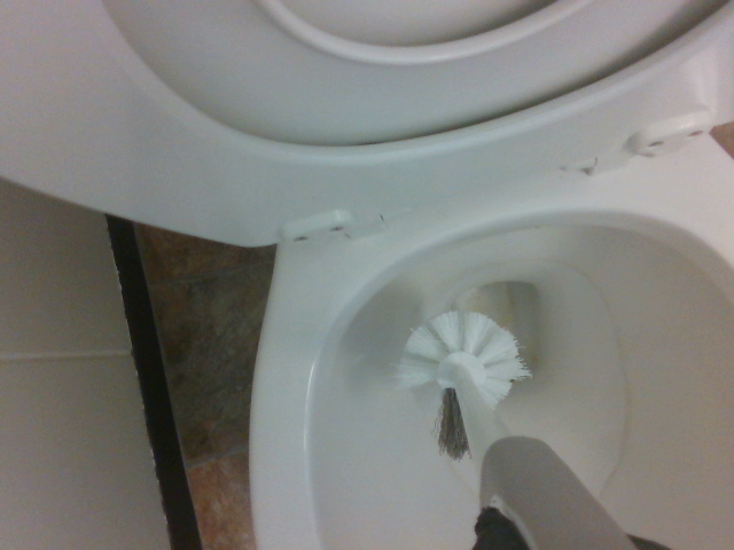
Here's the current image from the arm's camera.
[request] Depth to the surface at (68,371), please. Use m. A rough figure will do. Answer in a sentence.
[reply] Looking through the camera, the surface at (68,371) is about 0.56m away.
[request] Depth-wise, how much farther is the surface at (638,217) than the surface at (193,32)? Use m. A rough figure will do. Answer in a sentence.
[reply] The distance from the camera to the surface at (638,217) exceeds that to the surface at (193,32) by 0.18m.
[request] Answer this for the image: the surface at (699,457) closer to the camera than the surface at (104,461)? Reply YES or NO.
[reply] YES
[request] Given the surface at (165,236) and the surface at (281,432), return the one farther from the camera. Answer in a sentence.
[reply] Of the two, the surface at (165,236) and the surface at (281,432), the farther is the surface at (165,236).
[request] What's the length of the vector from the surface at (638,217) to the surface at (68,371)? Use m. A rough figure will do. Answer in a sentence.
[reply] The Euclidean distance from the surface at (638,217) to the surface at (68,371) measures 0.44m.
